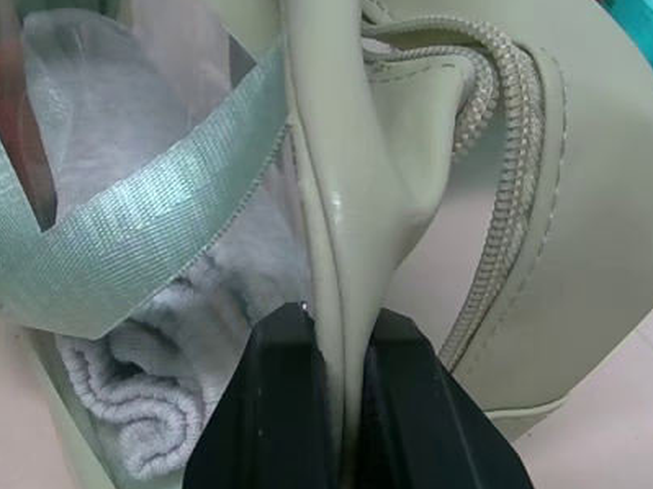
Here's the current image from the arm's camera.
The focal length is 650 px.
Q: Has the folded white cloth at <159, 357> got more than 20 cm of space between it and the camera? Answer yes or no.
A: no
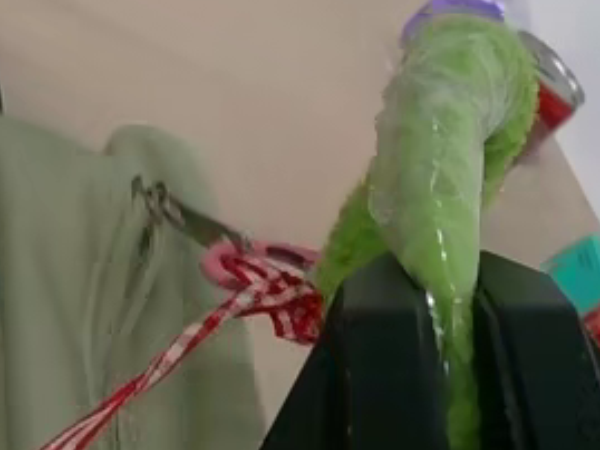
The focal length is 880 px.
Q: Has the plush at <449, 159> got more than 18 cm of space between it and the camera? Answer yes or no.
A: no
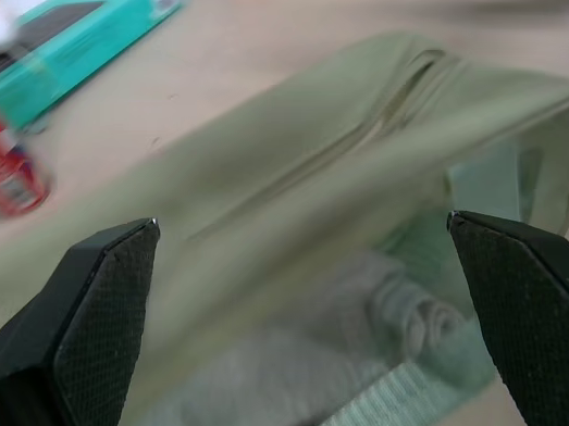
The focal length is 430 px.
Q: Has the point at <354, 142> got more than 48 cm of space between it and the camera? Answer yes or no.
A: no
